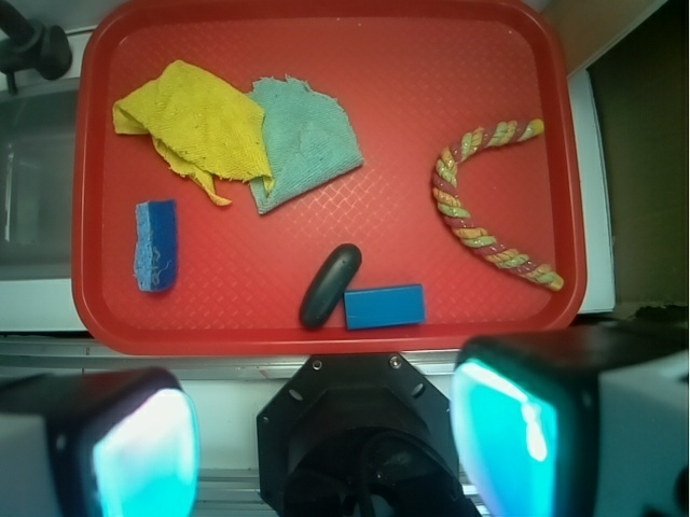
Query: What depth does the camera see the blue block at x=385, y=306 at in centimetres? Roughly is fine.
Result: roughly 26 centimetres
Query: I'd like the distance from the camera to the blue sponge at x=155, y=245. Measure in centimetres. Roughly is fine.
Result: roughly 26 centimetres
Query: What's the range from the camera to the pale blue-green cloth at x=306, y=134 in centimetres? Roughly is fine.
Result: roughly 28 centimetres
Query: I'd like the distance from the camera to the red tray at x=431, y=64. Measure in centimetres. Roughly is fine.
Result: roughly 29 centimetres
Query: From where this photo was taken, how far away is the yellow cloth at x=195, y=127 in centimetres? Roughly is fine.
Result: roughly 26 centimetres
Query: Report the depth value at the point at x=477, y=294. Measure in centimetres. Roughly is fine.
Result: roughly 28 centimetres
